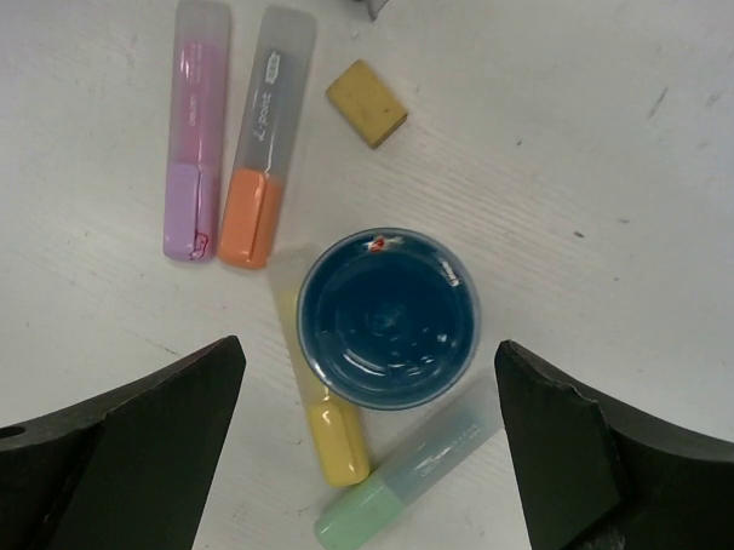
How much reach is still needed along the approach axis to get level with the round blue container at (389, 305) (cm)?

2.0 cm

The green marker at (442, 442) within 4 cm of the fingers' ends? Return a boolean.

false

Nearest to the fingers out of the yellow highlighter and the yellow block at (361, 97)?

the yellow highlighter

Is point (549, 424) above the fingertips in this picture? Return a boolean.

false

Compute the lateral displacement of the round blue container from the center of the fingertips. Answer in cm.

0.7 cm right

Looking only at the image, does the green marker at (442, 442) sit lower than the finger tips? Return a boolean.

true

